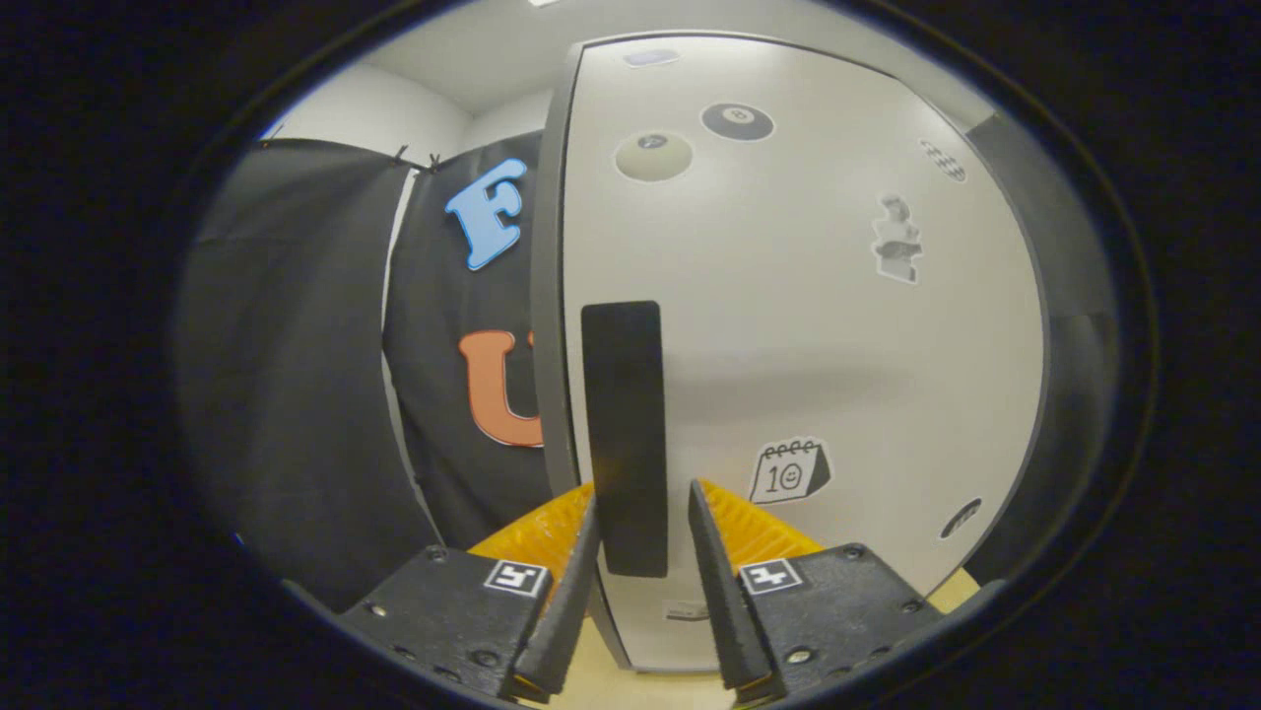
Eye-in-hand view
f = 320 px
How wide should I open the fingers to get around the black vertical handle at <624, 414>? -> 2.9 cm
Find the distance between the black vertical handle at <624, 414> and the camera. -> 11.8 cm
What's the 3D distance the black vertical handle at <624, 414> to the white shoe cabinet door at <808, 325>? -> 9.5 cm
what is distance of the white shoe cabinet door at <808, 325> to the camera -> 13.4 cm
